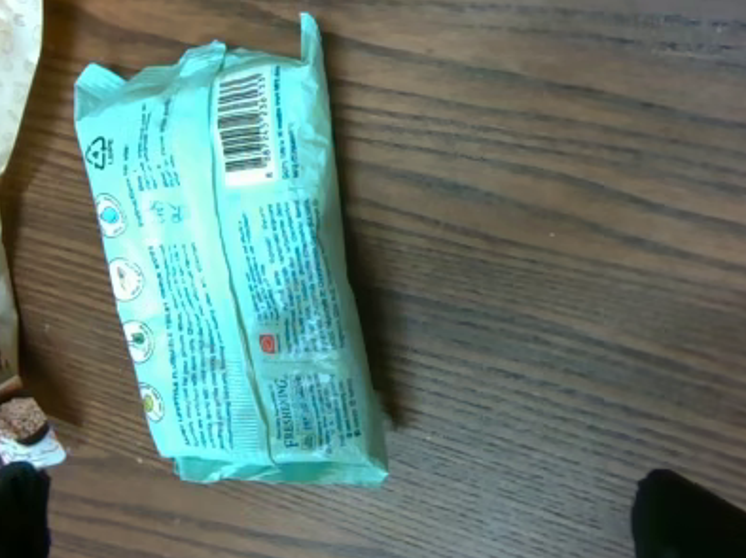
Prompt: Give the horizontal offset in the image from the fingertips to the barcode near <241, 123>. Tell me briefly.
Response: Best guess: 29 mm left.

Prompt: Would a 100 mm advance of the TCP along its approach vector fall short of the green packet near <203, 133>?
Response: No.

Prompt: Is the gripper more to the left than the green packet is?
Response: No.

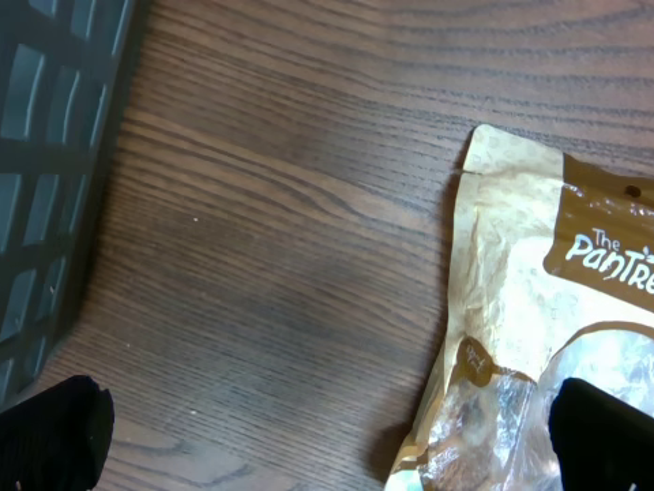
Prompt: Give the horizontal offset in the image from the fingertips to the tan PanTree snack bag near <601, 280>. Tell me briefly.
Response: Best guess: 127 mm right.

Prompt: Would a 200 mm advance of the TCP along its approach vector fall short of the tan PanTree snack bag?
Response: No.

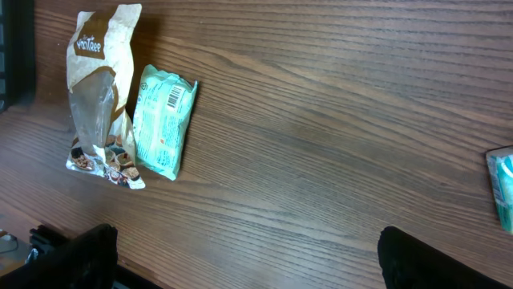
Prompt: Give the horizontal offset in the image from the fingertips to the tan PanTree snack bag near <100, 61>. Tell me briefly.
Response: Best guess: 179 mm left.

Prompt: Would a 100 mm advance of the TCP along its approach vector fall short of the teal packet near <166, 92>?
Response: Yes.

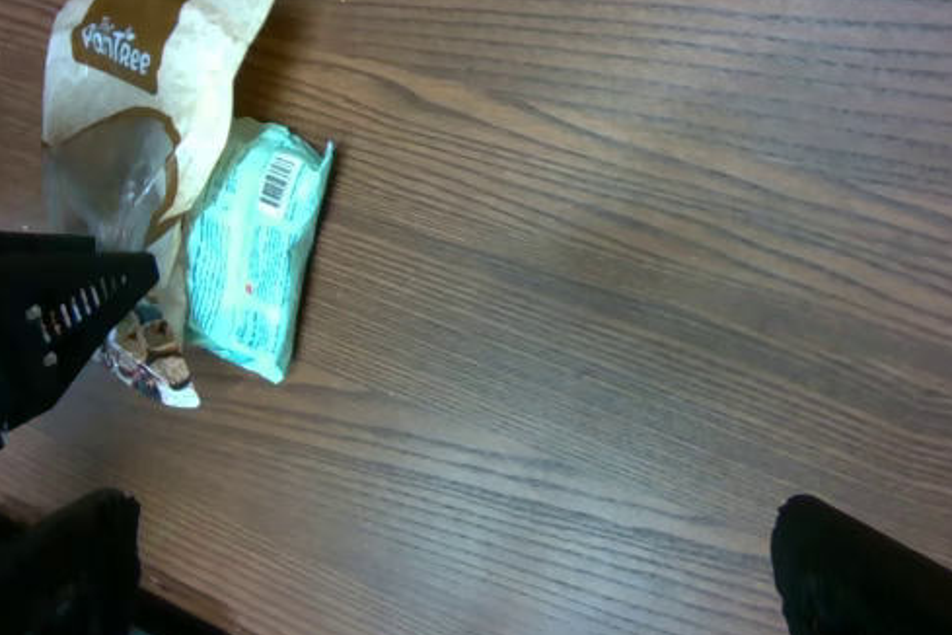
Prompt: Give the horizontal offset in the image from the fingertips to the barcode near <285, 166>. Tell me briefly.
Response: Best guess: 91 mm left.

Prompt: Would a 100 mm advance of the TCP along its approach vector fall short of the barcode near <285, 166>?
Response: Yes.

